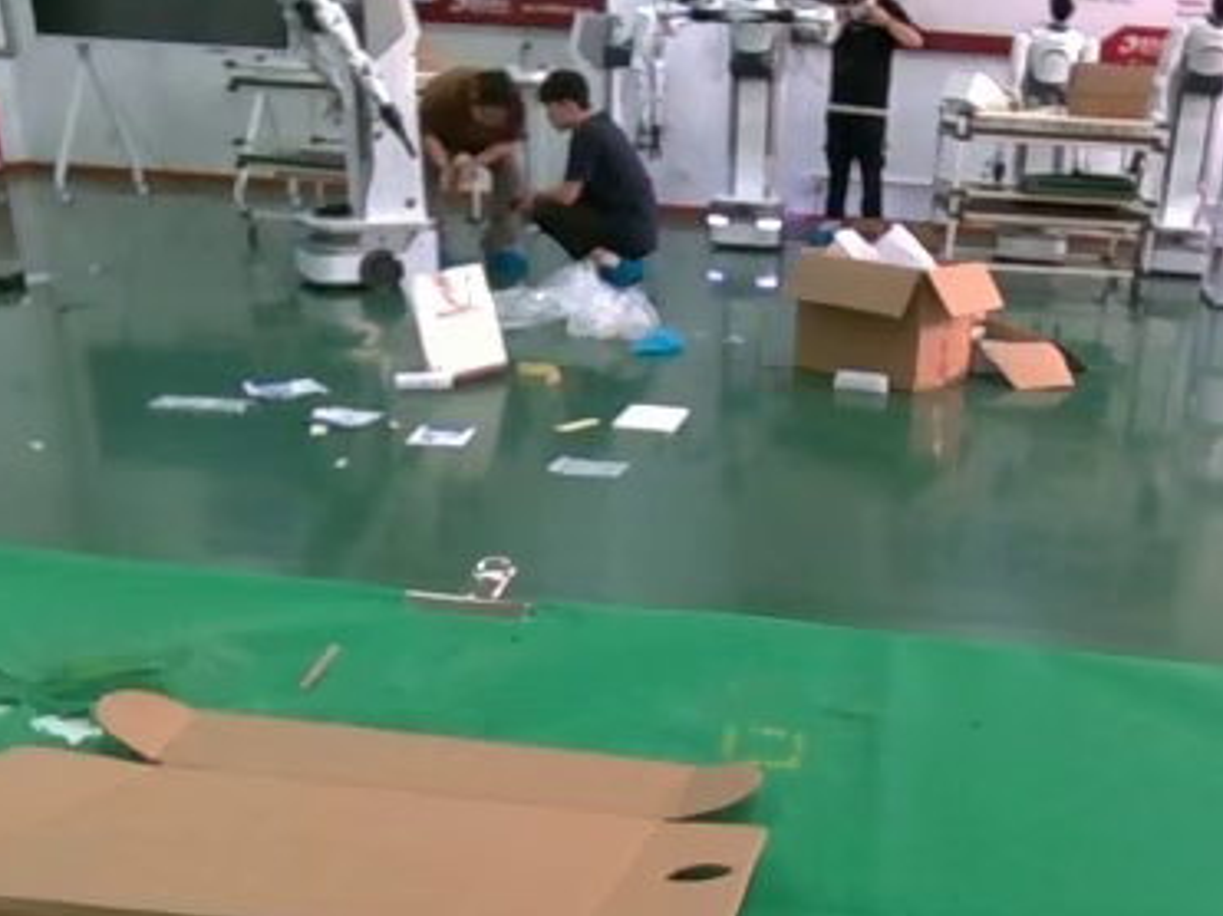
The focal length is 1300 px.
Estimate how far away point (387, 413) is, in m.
3.621
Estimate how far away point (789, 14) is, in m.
5.333
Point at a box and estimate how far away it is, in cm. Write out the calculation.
Position in the image: (885, 317)
Edge pixels: (798, 315), (972, 330)
Size in pixels = sqrt((972 - 798)**2 + (330 - 315)**2) = 175 px
True size ~ 56.8 cm
Distance = focal length * true size / size in pixels = 1300 * 56.8 / 175 = 421.9 cm
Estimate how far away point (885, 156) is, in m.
5.650
